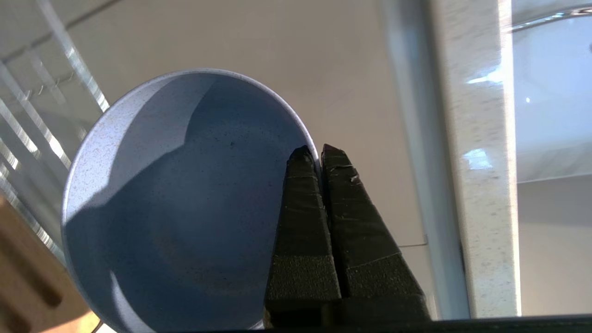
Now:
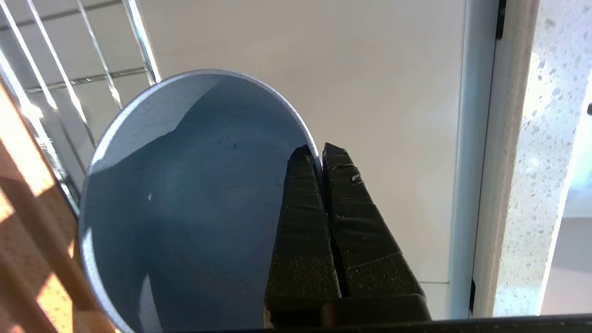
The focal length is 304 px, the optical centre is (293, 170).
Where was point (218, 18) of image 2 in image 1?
[132, 18]
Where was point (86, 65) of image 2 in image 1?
[38, 85]
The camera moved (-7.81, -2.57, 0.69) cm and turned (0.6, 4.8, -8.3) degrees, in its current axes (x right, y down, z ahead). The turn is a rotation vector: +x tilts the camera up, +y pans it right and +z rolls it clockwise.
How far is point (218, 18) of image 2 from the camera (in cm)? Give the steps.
Match in image 1: (132, 18)
Lens distortion: small
Without the rotation = (132, 18) rotated by (-0.6, -4.8, 8.3) degrees = (124, -9)
Parallax in x = 124 - 218 = -94 px
Pixels from centre = 124 - 293 = -169 px
Depth = (focal length × move right - pixels from centre × move ahead) / parallax = (304 × (-7.81) - (-169) × 0.69) / (-94) = (-2374.24 - (-116.61)) / (-94) = -2257.63 / (-94) = 24.0 cm
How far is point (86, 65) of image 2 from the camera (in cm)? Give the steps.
Match in image 1: (38, 85)
Lens distortion: small
Without the rotation = (38, 85) rotated by (-0.6, -4.8, 8.3) degrees = (9, 42)
Parallax in x = 9 - 86 = -77 px
Pixels from centre = 9 - 293 = -284 px
Depth = (focal length × move right - pixels from centre × move ahead) / parallax = (304 × (-7.81) - (-284) × 0.69) / (-77) = (-2374.24 - (-195.96)) / (-77) = -2178.28 / (-77) = 28.3 cm
